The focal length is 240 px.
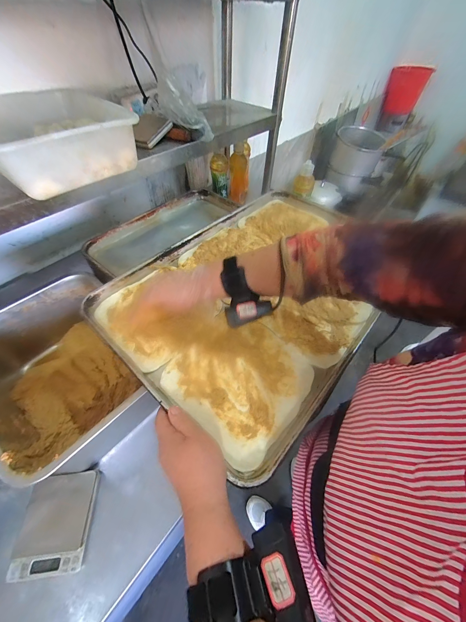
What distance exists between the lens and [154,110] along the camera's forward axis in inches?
25.94

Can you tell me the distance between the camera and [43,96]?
569 millimetres

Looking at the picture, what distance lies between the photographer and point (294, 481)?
1.457ft

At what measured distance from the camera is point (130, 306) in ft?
1.293

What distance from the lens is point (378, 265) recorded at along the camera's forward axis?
25.0 cm

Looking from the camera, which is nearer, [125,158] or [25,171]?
[25,171]

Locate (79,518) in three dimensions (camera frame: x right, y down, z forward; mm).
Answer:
(-250, 338, 387)

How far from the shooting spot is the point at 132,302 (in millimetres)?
393

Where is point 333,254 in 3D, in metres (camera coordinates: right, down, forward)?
(0.123, -0.069, 0.288)

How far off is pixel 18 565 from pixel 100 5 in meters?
1.128

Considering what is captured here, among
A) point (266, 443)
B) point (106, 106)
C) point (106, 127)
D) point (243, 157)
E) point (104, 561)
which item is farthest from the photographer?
point (243, 157)

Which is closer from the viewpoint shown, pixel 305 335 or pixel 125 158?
pixel 305 335

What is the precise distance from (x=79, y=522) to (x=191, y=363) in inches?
12.60

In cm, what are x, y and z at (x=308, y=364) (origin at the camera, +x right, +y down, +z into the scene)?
(11.9, 8.5, 37.4)

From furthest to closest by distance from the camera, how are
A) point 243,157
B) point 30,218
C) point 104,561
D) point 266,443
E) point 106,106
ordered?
point 243,157, point 106,106, point 30,218, point 104,561, point 266,443

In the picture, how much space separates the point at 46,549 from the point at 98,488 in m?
0.088

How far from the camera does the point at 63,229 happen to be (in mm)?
773

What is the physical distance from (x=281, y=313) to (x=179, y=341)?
0.188 meters

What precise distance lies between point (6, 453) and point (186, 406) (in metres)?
0.246

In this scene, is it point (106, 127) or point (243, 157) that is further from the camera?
point (243, 157)

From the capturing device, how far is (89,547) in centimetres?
37.5

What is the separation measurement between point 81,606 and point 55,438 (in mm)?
236

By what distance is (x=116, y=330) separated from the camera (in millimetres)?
402
